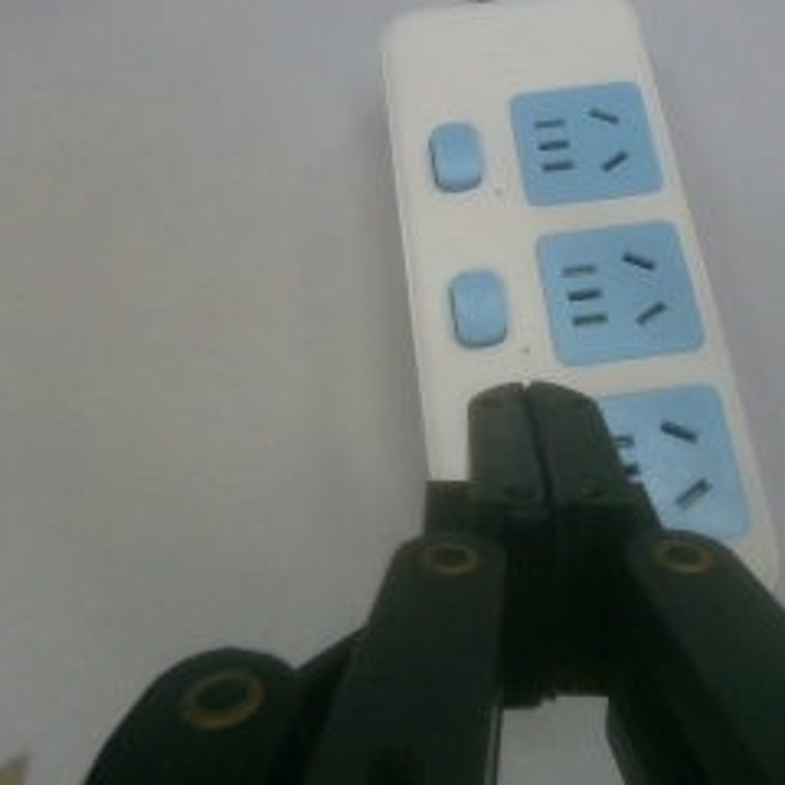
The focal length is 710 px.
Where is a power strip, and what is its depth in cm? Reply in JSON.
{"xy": [492, 99], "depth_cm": 18.4}
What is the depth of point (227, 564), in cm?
17.7
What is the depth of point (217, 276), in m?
0.201
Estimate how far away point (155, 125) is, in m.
0.218
